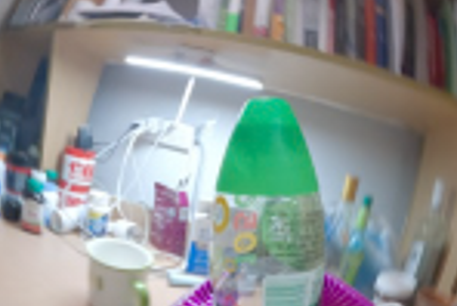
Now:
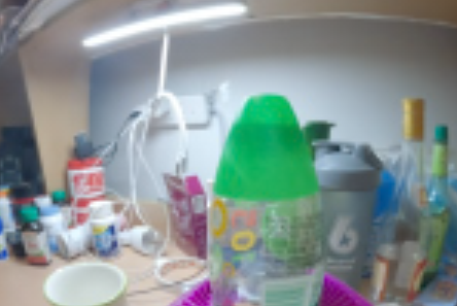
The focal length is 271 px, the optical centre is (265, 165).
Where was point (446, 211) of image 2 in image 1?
[361, 252]
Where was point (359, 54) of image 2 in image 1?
[322, 128]
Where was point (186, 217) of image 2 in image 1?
[168, 222]
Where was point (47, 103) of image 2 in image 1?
[64, 89]
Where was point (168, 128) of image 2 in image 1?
[154, 144]
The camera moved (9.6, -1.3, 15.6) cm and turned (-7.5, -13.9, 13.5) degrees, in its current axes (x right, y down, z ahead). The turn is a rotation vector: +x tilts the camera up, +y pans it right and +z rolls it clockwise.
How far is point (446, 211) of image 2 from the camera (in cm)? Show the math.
Match in image 1: (361, 252)
Lens distortion: too large to triangulate
Depth ≈ 31.8 cm
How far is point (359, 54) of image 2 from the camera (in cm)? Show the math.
Match in image 1: (322, 128)
Lens distortion: too large to triangulate
Depth ≈ 54.7 cm
